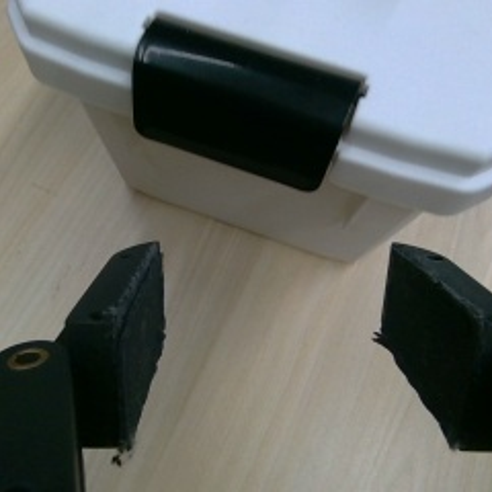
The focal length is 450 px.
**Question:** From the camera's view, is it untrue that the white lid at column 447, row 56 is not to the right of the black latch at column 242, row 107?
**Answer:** yes

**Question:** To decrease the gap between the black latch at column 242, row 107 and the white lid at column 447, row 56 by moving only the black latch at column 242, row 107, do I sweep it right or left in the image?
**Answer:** right

